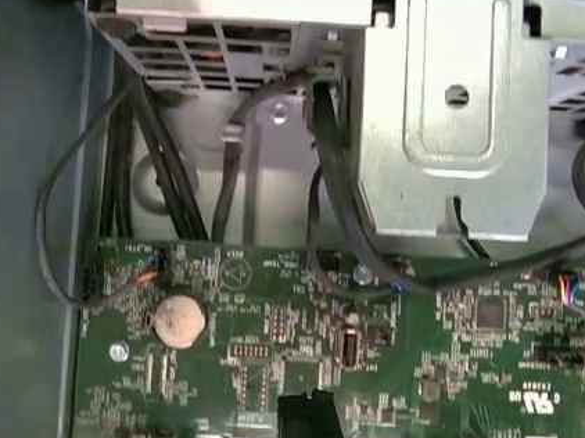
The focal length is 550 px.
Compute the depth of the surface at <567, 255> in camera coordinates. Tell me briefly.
Approximately 21.2 centimeters.
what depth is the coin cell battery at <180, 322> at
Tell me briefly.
21.2 centimeters, roughly.
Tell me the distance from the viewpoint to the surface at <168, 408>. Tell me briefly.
It's 21.7 centimeters away.
